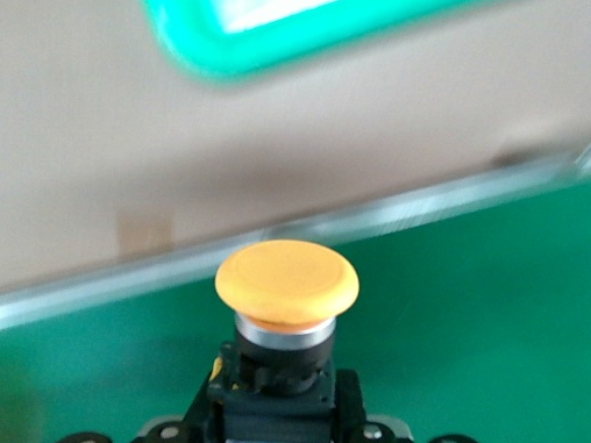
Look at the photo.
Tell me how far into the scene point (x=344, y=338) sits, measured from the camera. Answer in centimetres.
18.2 cm
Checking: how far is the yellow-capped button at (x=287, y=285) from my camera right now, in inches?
4.8 in
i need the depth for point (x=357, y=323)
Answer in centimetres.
18.0 cm
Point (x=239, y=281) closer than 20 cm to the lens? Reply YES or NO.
YES
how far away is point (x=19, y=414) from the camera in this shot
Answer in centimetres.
18.9 cm
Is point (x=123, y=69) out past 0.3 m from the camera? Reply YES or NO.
NO
